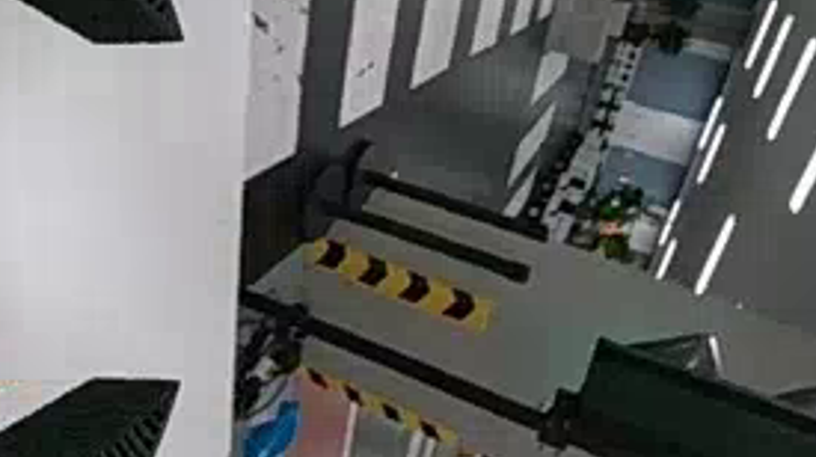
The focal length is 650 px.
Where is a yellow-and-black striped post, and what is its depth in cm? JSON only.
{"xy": [363, 268], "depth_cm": 258.8}
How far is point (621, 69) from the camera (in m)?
14.203
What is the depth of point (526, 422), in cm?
160.0
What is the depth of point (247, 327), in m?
2.380
